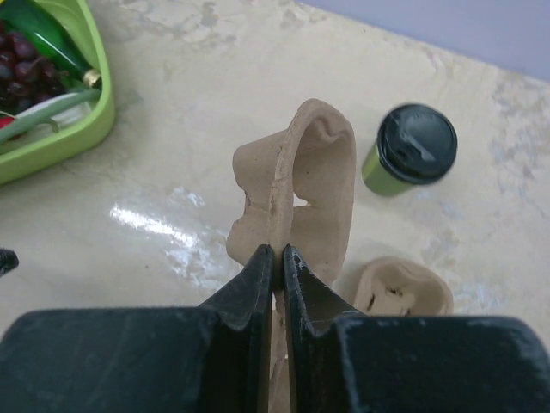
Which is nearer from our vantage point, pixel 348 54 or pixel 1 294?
pixel 1 294

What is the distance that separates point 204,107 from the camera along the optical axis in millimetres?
476

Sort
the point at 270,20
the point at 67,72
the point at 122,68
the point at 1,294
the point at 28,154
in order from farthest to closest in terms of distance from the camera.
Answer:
the point at 270,20
the point at 122,68
the point at 67,72
the point at 1,294
the point at 28,154

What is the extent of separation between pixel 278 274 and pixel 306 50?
464 mm

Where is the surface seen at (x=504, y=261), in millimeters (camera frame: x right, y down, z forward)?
(299, 67, 449)

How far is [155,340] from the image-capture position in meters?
0.03

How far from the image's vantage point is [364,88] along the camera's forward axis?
50.0 centimetres

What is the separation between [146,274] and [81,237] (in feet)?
0.32

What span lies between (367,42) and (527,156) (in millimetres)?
292

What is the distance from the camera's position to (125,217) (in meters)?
0.43

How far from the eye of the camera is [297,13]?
52.6 cm

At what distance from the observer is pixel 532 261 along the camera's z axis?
1.481 ft

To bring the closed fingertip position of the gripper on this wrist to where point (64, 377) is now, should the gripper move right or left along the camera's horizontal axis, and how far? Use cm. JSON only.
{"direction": "left", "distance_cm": 1.8}

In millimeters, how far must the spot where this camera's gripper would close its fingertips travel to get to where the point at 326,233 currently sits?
58

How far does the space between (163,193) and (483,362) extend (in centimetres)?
44.7

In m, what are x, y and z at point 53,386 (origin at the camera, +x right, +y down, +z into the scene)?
(-0.020, 0.015, 0.030)

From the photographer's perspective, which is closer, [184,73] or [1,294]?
[1,294]

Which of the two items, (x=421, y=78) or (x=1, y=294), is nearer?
(x=1, y=294)

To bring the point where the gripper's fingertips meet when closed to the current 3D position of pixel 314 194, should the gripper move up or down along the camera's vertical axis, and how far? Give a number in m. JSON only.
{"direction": "up", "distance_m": 0.028}

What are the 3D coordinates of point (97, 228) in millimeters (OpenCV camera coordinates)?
(-233, 21, 425)

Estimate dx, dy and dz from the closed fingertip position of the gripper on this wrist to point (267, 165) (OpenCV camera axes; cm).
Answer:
(-0.5, -4.0, 1.5)

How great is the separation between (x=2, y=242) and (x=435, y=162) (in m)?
0.52

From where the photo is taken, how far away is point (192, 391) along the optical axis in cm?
3.0

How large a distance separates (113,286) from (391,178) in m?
0.35

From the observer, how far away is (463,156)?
1.585 ft

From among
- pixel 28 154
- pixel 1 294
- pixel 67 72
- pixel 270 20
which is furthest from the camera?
pixel 270 20

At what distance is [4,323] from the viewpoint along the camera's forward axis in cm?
39.1
